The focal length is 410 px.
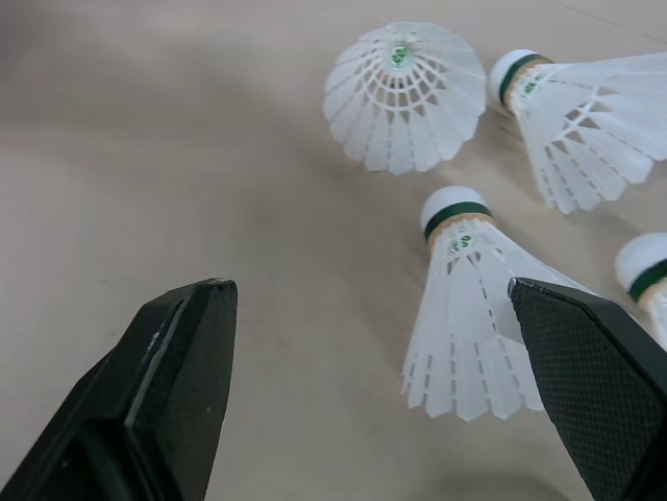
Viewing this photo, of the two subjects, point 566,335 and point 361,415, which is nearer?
point 566,335

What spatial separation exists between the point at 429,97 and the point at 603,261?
0.10m

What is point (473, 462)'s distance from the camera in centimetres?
11.1

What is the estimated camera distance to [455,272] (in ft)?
0.42

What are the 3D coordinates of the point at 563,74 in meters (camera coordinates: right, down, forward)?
(0.094, -0.074, 0.166)

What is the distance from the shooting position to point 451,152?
17.8 cm

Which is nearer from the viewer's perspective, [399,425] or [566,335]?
[566,335]

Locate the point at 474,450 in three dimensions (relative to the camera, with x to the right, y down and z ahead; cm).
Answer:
(3.9, 5.5, 11.3)

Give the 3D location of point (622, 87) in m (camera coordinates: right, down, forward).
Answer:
(0.109, -0.064, 0.152)

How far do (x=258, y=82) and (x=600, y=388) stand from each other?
20.1cm

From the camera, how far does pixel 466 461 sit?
0.366ft

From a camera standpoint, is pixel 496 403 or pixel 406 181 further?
pixel 406 181

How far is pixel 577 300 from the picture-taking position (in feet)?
0.24

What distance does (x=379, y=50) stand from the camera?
180 millimetres

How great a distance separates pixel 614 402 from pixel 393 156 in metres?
0.14

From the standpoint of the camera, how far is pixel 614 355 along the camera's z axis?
63 millimetres

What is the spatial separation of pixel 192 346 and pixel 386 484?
77 millimetres

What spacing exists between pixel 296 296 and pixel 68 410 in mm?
95

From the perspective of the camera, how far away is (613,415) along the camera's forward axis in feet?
0.21

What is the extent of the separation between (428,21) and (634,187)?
0.14 m

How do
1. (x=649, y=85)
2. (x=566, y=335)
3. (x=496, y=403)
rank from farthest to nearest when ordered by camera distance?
(x=649, y=85), (x=496, y=403), (x=566, y=335)

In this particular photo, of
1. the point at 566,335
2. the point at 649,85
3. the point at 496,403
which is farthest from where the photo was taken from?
the point at 649,85

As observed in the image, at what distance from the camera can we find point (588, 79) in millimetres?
159
